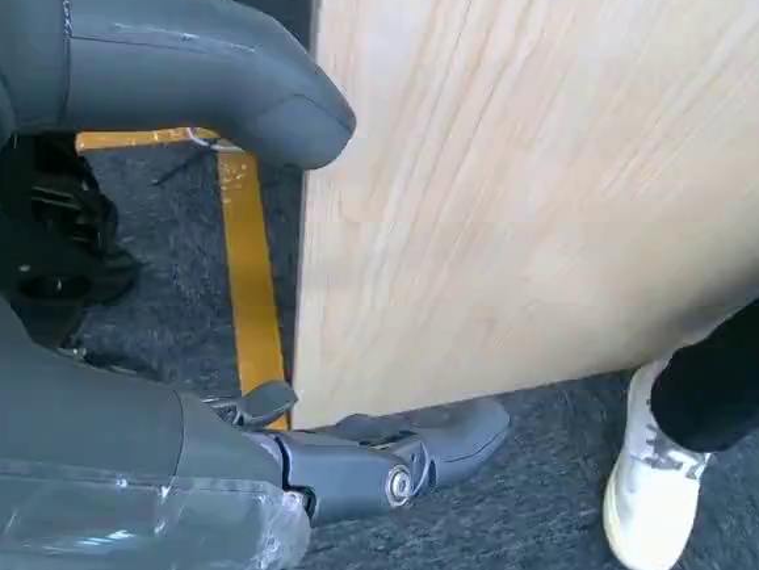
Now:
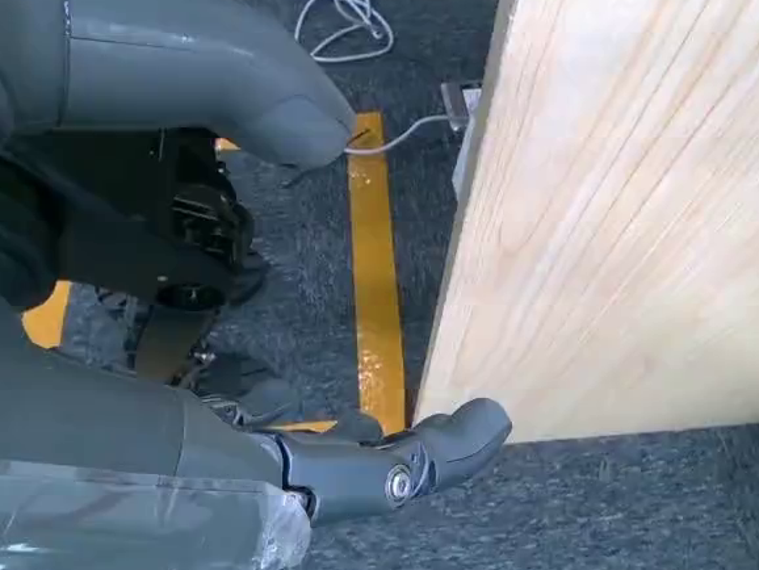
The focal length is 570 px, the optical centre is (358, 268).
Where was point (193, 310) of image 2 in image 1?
[56, 300]
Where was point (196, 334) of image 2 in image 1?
[64, 327]
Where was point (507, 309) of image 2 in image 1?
[359, 276]
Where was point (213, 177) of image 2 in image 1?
[74, 169]
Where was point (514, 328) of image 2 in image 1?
[368, 296]
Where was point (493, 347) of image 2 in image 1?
[352, 315]
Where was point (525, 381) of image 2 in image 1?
[387, 348]
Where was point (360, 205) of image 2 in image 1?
[231, 200]
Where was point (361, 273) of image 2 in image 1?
[236, 266]
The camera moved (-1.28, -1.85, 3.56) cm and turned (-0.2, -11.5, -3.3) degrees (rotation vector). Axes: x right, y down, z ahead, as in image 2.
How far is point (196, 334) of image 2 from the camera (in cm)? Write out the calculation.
Match in image 1: (64, 327)
Lens distortion: small
With the camera's turn undone = (64, 327) rotated by (0.2, 11.5, 3.3) degrees = (194, 308)
Shift in y = 308 − 334 = -26 px
Pixels from centre = 308 − 268 = 40 px
Depth = (focal length × move down − pixels from centre × move ahead) / shift = (570 × (-1.85) − 40 × 3.56) / (-26) = (-1054.5 − 142.4) / (-26) = -1196.9 / (-26) = 46.0 cm
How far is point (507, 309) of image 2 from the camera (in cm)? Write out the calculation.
Match in image 1: (359, 276)
Lens distortion: small
With the camera's turn undone = (359, 276) rotated by (0.2, 11.5, 3.3) degrees = (475, 278)
Shift in x = 475 − 507 = -32 px
Pixels from centre = 475 − 358 = 117 px
Depth = (focal length × move right − pixels from centre × move ahead) / shift = (570 × (-1.28) − 117 × 3.56) / (-32) = (-729.6 − 416.52) / (-32) = -1146.12 / (-32) = 35.8 cm
